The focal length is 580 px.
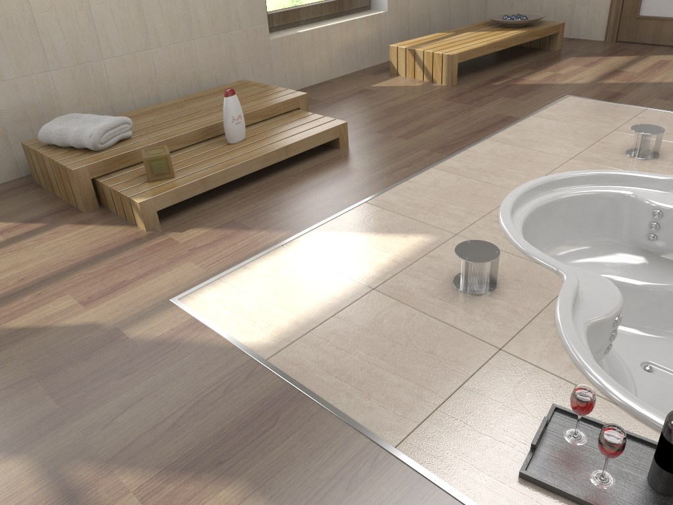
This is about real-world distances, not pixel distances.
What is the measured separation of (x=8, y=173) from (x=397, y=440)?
2690 millimetres

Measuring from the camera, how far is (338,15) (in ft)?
15.4

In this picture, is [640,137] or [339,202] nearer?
[339,202]

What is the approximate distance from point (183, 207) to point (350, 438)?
5.27 ft

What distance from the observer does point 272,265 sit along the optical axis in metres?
2.22

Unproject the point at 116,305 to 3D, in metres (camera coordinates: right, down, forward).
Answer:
(-0.77, 0.19, 2.05)

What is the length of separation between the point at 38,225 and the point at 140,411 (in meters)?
1.44

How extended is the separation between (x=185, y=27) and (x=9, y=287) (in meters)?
2.07

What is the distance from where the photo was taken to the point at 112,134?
9.27 ft

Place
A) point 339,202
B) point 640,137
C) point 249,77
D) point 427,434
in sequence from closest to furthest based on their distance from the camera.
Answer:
point 427,434 → point 339,202 → point 640,137 → point 249,77

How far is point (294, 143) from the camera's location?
2.99 metres

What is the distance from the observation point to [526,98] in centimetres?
383

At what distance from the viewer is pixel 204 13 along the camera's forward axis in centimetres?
364

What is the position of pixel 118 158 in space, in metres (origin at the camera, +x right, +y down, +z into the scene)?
(-1.03, -0.44, 2.76)

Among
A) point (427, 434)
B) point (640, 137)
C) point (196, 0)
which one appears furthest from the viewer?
point (196, 0)

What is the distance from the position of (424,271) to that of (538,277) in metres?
0.40

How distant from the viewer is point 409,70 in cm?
446

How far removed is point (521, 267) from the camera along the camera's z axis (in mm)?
2101

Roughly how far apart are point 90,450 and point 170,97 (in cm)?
266

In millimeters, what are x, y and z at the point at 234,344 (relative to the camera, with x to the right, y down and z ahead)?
(-319, 286, 1821)

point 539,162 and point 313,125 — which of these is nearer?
point 539,162

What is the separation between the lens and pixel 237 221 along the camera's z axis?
2560mm

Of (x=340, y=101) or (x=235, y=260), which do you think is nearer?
(x=235, y=260)
